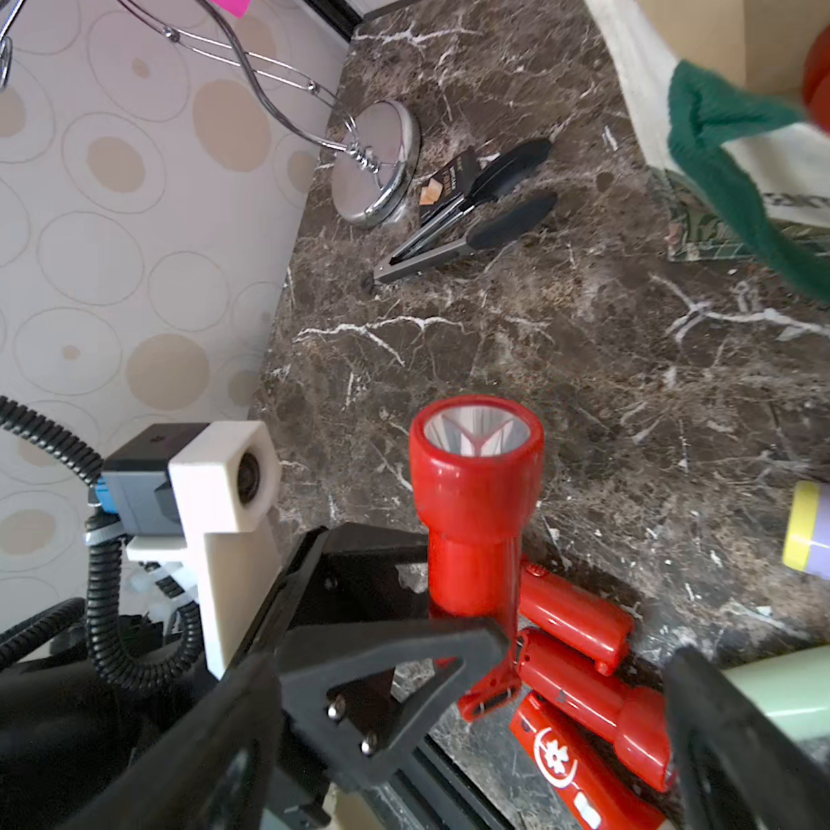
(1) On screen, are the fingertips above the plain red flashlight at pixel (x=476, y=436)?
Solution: No.
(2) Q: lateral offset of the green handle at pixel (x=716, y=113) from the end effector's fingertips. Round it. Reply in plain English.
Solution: Lining my fingers up with the green handle at pixel (x=716, y=113) takes a sideways move of 6 centimetres to the right.
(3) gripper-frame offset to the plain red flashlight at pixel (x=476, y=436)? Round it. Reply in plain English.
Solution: Using the gripper's own axes, the move from the fingertips to the plain red flashlight at pixel (x=476, y=436) is 0 centimetres to the right, 1 centimetre up and 8 centimetres forward.
